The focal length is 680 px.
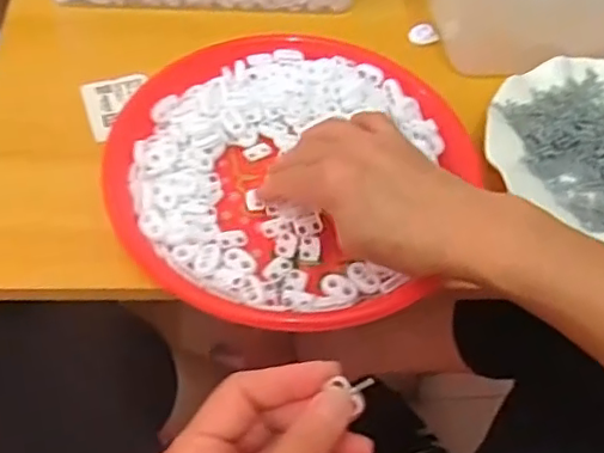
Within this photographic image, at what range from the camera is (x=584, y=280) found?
0.321m

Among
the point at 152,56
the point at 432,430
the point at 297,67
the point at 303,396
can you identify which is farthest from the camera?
the point at 432,430

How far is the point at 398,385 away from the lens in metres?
0.872

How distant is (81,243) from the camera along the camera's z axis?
454 mm

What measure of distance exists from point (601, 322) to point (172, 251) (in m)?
0.241

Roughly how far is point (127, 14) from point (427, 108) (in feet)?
0.853

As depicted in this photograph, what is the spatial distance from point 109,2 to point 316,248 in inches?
10.82

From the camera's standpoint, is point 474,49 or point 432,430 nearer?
point 474,49

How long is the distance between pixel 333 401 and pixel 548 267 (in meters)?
0.125

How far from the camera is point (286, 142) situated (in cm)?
47.1

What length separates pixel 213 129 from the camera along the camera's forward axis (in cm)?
47.0

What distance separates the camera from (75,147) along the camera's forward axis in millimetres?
499

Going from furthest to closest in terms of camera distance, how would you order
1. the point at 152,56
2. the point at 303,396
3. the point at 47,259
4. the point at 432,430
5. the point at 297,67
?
the point at 432,430 → the point at 152,56 → the point at 297,67 → the point at 47,259 → the point at 303,396

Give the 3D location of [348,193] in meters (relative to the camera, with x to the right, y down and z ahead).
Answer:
(0.025, -0.018, 0.365)

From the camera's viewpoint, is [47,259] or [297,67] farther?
[297,67]

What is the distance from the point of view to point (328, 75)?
1.624 feet

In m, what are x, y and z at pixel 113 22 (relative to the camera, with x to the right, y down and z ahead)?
(-0.154, -0.167, 0.557)

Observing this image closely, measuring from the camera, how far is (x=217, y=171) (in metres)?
0.459

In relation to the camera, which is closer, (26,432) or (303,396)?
(303,396)

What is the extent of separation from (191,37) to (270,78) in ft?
0.370

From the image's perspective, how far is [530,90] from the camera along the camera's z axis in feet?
1.663

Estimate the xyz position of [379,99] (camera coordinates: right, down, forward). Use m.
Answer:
(0.056, -0.091, 0.492)

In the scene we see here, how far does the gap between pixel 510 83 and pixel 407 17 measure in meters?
0.118
